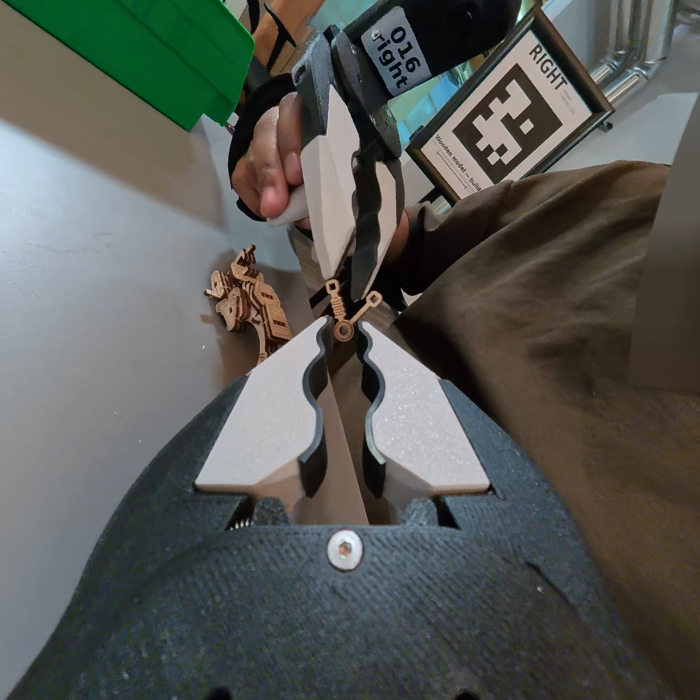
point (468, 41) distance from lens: 163 millimeters
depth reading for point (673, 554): 155 millimeters
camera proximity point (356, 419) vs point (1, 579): point (1, 579)
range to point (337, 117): 147 millimeters
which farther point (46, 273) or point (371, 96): point (371, 96)
